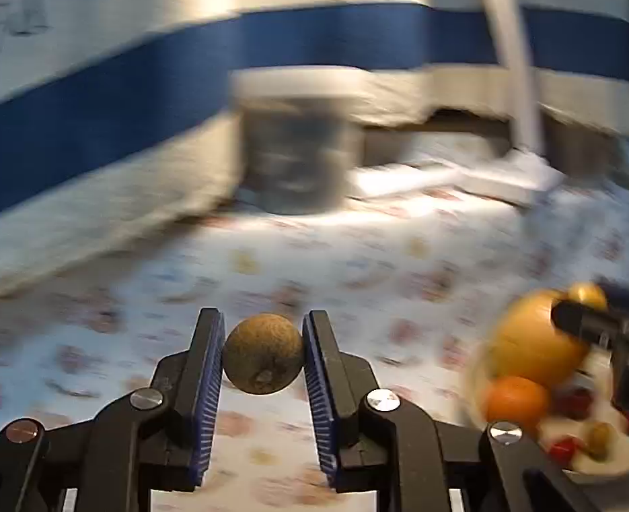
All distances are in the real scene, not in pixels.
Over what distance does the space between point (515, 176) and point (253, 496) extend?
333 millimetres

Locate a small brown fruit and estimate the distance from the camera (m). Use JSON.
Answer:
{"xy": [262, 352], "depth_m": 0.108}

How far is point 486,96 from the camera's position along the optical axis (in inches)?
15.40

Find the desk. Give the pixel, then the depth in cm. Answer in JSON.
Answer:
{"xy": [260, 263], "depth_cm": 27.9}

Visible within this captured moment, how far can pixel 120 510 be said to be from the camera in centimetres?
4.7

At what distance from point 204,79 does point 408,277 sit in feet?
0.69

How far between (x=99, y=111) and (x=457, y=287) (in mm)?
301

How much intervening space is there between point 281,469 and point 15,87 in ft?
0.94

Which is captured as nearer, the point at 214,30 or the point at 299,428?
the point at 214,30

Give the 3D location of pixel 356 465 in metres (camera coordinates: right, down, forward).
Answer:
(0.009, 0.038, 0.069)

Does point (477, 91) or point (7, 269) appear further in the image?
point (477, 91)

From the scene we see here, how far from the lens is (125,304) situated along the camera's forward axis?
26.2 centimetres

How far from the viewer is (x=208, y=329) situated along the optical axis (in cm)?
10.4

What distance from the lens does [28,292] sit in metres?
0.24

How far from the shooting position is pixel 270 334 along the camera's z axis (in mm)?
110

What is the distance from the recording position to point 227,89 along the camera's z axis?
0.816 ft

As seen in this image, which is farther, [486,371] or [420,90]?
[420,90]

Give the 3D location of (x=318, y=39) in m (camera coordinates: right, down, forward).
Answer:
(0.008, -0.186, 0.324)

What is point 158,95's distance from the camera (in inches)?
8.09
